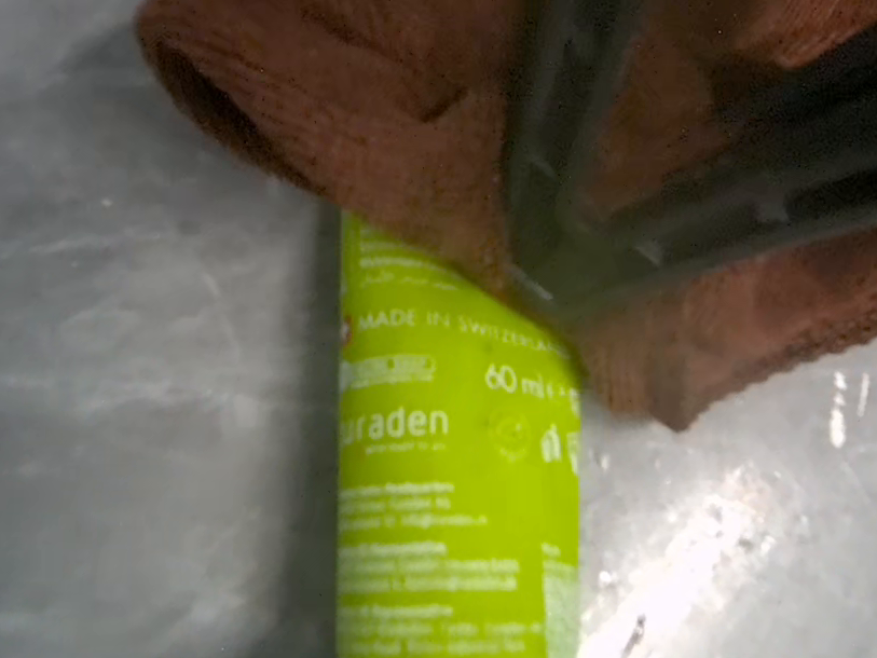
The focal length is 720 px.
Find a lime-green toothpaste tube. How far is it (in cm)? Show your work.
Location: (460, 382)
Endpoints: (337, 580), (577, 580)
Apparent size = 577 - 337 = 240 px
Actual size ~ 3.0 cm
Depth = focal length * actual size / apparent size = 720 * 3.0 / 240 = 9.0 cm
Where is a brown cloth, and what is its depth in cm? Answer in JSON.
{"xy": [330, 40], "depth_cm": 9.3}
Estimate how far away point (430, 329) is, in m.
0.093
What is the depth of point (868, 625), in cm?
11.8
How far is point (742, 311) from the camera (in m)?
0.105
